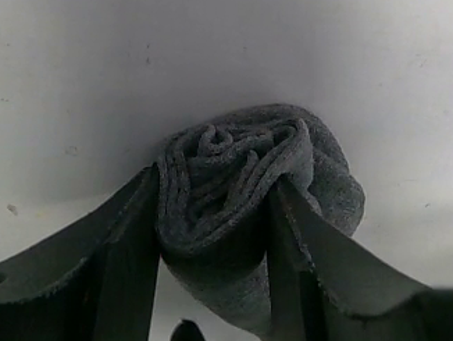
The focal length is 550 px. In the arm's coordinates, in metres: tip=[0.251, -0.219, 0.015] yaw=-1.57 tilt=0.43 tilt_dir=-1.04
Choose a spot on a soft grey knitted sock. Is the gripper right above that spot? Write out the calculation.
Soft grey knitted sock: pixel (220, 164)
Where the gripper would land: (213, 181)
Offset right in the image: about 0.001 m
Offset up in the image: about 0.008 m
Image right, in the arm's axes = (cos(yaw), sin(yaw)) = (cos(-1.57), sin(-1.57)) = (0.001, -1.000)
Image up, in the arm's axes = (-sin(yaw), cos(yaw)) = (1.000, 0.001)
Move = offset right * image right + offset up * image up = 0.001 * (0.001, -1.000) + 0.008 * (1.000, 0.001) = (0.008, -0.001) m
New position = tip + move = (0.251, -0.219) + (0.008, -0.001) = (0.259, -0.220) m
Length of the move = sqrt(0.008^2 + (-0.001)^2) = 0.008 m
Lined up (within 0.02 m)? 0.008 < 0.02, so yes
